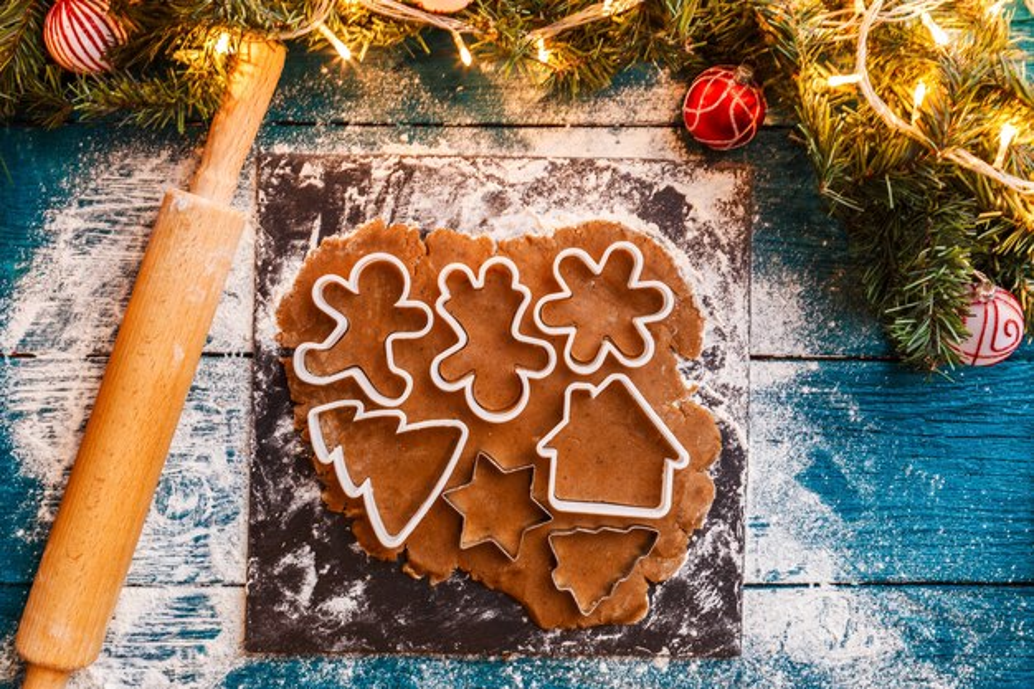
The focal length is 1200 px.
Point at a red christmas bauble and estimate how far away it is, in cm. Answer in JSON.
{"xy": [724, 108], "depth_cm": 70.0}
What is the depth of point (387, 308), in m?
0.735
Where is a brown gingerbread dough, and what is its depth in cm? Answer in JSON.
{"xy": [526, 427], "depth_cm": 73.7}
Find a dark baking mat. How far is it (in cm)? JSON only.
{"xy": [499, 204], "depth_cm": 74.4}
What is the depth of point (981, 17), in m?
0.692
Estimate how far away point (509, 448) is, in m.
0.737
